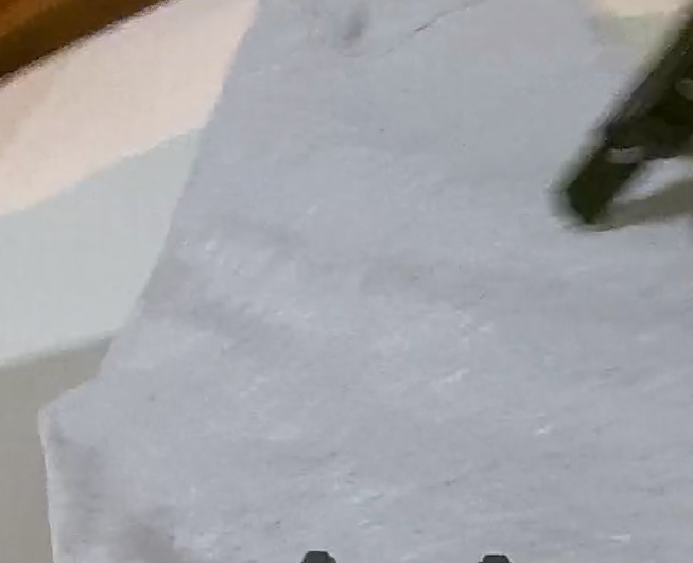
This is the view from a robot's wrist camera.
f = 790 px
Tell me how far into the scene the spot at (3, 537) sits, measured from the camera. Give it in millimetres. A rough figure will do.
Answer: around 316 millimeters
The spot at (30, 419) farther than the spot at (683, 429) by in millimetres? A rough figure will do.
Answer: around 149 millimeters
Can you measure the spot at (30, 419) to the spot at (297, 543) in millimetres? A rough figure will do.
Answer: around 187 millimeters
